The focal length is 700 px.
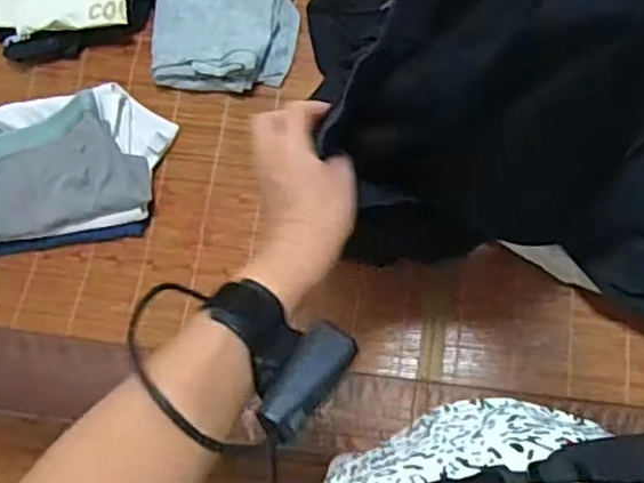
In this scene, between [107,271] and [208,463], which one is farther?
[107,271]

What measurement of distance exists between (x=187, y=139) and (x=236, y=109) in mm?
78

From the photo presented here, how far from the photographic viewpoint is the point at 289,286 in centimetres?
44.8

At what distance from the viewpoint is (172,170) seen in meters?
0.96

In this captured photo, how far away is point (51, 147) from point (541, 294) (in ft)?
2.11

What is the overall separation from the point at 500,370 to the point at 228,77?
516mm

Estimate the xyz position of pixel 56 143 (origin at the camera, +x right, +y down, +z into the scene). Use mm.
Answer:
(-330, -127, 914)

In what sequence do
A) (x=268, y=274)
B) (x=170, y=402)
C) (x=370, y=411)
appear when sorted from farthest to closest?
(x=370, y=411) → (x=268, y=274) → (x=170, y=402)

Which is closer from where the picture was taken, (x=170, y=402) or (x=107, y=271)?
(x=170, y=402)

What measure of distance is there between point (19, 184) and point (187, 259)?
0.733 feet

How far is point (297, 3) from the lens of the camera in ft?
3.14

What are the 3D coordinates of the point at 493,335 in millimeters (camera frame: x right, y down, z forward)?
(218, 117, 875)

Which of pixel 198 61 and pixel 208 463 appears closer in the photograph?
pixel 208 463

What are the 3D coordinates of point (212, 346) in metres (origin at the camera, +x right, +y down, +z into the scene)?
(-0.060, 0.058, 0.413)

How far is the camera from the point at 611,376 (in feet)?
2.73

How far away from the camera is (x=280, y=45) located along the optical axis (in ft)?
3.08

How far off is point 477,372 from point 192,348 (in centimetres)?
54.1

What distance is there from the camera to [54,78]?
1026 mm

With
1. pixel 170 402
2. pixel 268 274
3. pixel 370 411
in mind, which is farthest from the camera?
pixel 370 411

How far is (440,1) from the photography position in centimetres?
36.7

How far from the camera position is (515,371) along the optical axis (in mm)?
864

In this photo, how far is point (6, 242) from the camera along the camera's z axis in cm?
96.4
